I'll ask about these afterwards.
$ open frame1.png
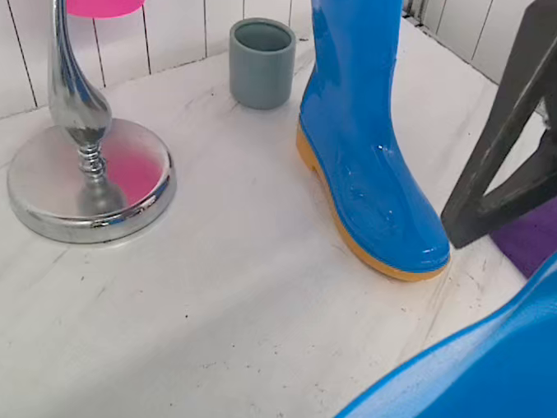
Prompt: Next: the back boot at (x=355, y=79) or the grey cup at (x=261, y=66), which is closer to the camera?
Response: The back boot.

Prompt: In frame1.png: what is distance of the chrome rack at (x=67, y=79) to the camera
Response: Roughly 44.6 cm.

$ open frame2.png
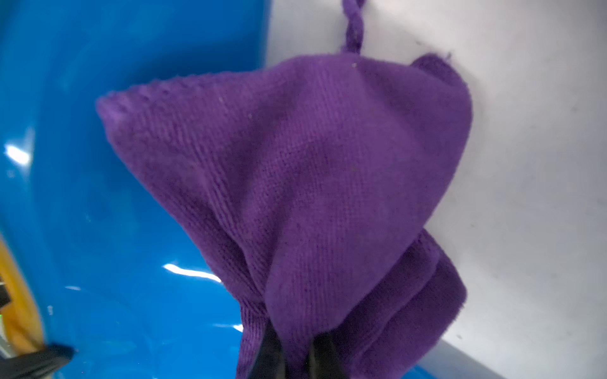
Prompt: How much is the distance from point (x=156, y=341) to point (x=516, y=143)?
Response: Roughly 19.0 cm.

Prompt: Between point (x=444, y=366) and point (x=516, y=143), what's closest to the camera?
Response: Point (x=516, y=143).

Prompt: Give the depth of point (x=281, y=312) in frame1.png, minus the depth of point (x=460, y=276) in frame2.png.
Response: 36.4 cm.

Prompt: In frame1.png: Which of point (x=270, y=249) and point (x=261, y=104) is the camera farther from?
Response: Point (x=261, y=104).

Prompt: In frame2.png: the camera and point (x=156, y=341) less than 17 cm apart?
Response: Yes.

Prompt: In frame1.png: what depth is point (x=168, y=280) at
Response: Roughly 47.5 cm.

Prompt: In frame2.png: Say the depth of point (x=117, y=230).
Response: Roughly 8.5 cm.

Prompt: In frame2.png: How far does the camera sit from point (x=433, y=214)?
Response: Roughly 10.0 cm.

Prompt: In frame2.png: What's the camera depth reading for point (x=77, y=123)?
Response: Roughly 6.7 cm.

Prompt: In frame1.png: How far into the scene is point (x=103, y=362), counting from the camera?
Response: Roughly 42.1 cm.

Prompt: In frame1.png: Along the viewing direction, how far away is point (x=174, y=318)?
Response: Roughly 45.1 cm.

